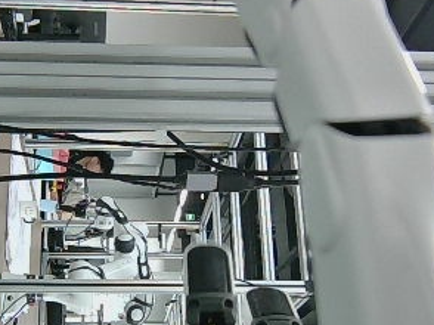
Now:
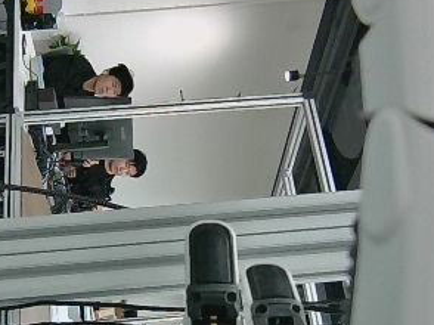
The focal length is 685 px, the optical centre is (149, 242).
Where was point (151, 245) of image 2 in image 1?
[70, 78]
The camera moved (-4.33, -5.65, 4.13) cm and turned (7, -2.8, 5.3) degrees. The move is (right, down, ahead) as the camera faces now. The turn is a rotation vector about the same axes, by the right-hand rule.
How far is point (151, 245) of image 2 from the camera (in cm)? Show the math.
In image 1: (70, 78)
Lens distortion: small
Corrected for the turn = (70, 78) rotated by (-7, 2.8, -5.3) degrees = (94, 171)
Parallax in y = 171 - 245 = -74 px
Pixels from centre = 171 - 242 = -71 px
Depth = (focal length · move down - pixels from centre · move ahead) / parallax = (685 · (-5.65) - (-71) · 4.13) / (-74) = (-3870.25 - (-293.23)) / (-74) = -3577.02 / (-74) = 48.3 cm
